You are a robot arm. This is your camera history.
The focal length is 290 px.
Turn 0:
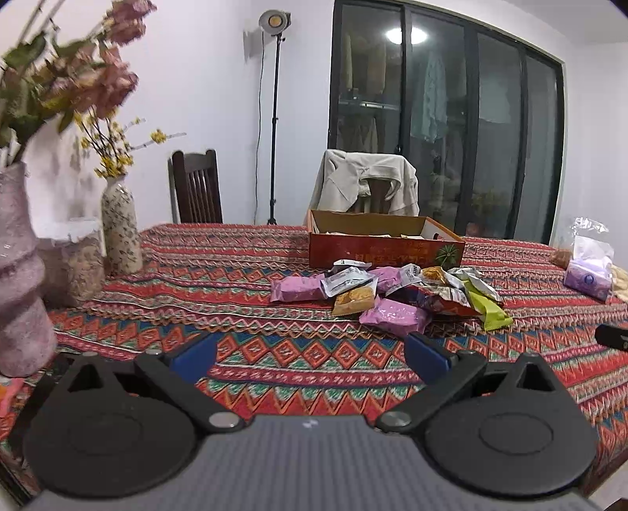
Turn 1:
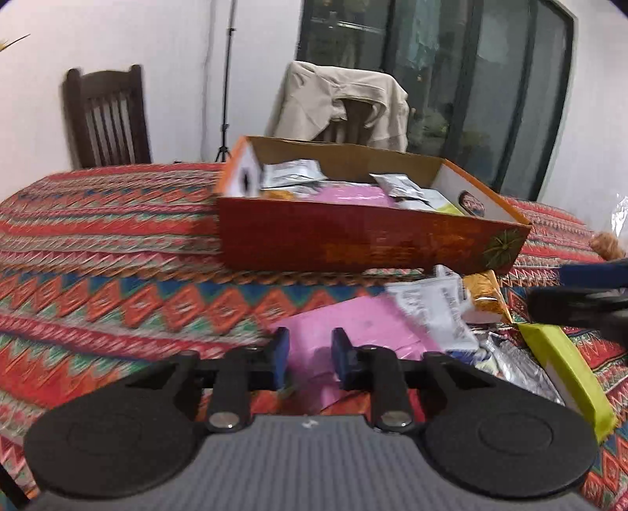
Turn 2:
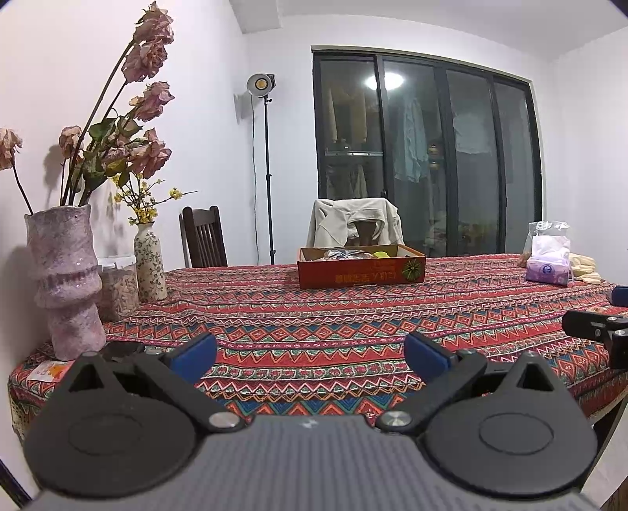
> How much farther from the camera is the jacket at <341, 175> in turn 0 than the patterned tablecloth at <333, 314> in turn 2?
88.9 cm.
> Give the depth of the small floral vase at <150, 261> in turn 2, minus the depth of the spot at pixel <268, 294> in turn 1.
39.1 cm.
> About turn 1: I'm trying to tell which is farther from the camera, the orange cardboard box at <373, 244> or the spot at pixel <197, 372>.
The orange cardboard box at <373, 244>.
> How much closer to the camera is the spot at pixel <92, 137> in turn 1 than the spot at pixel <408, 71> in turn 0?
133.1 cm.
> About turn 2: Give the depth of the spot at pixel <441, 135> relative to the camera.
Approximately 229.4 cm.
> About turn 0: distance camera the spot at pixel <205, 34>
Approximately 95.1 cm.
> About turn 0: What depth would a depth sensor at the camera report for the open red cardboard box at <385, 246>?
Approximately 55.6 cm.
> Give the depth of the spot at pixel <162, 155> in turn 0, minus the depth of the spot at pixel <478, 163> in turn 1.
-117.8 cm.
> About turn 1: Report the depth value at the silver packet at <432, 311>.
Approximately 19.5 cm.
